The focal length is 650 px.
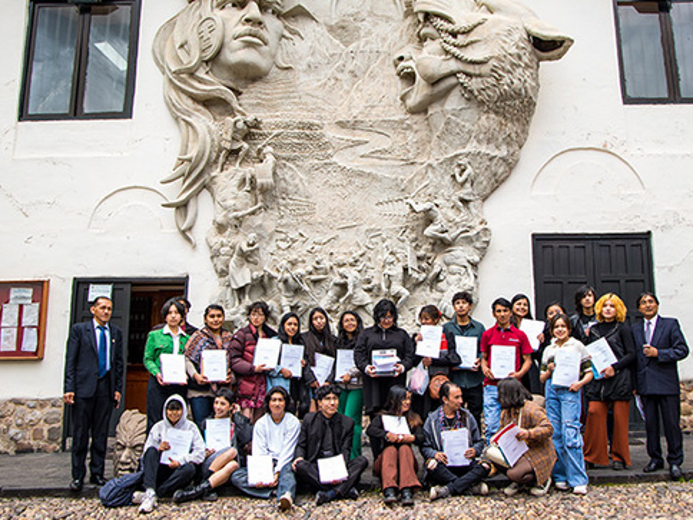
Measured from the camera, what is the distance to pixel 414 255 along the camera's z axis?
22.8ft

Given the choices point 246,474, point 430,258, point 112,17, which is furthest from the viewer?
point 112,17

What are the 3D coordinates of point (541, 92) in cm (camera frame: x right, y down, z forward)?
(230, -197, 751)

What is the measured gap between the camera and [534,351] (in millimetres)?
5378

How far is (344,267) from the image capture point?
7011mm

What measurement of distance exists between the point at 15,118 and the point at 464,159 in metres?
5.32

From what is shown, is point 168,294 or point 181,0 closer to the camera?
point 181,0

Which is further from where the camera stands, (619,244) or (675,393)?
(619,244)

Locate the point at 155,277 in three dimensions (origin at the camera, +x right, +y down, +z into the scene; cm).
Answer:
(-213, 19, 739)

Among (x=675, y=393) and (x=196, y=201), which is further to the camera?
(x=196, y=201)

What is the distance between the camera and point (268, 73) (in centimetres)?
771

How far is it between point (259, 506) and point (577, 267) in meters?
4.41

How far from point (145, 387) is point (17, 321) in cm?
238

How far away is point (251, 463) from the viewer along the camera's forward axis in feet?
15.7

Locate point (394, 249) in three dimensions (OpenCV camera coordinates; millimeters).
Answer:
(524, -109, 7033)

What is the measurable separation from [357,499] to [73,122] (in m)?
5.69

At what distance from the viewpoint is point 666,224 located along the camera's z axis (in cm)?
715

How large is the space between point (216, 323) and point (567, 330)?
2873mm

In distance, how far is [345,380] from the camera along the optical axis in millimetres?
5469

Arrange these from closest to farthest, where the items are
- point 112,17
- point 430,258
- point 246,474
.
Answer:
1. point 246,474
2. point 430,258
3. point 112,17

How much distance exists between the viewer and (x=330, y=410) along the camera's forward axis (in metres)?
4.91

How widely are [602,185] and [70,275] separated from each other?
6.11 m

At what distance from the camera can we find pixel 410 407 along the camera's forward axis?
5113 mm
